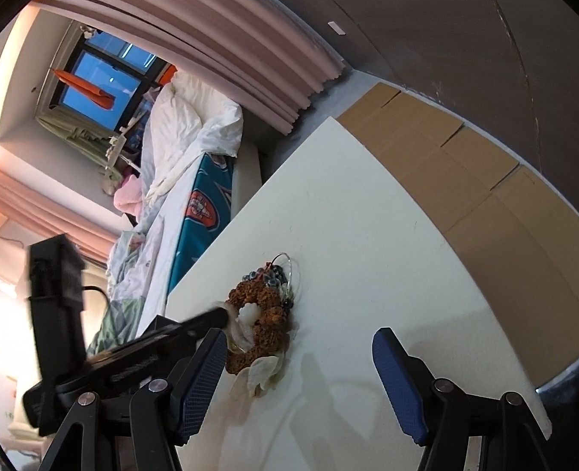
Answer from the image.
How far is the spot at pixel (237, 113) from where the picture was taken?
Approx. 128.1 cm
How do the spot at pixel (144, 204) and the spot at pixel (211, 274) compare, which is closer to the camera?
The spot at pixel (211, 274)
Which one is closer up, the spot at pixel (145, 120) or the spot at pixel (524, 272)?
The spot at pixel (524, 272)
The spot at pixel (464, 260) or the spot at pixel (443, 409): which one is nearer the camera?
The spot at pixel (443, 409)
Find the real distance, not the image one, between the spot at pixel (524, 272) and the spot at pixel (464, 260).
Approx. 15.4 cm
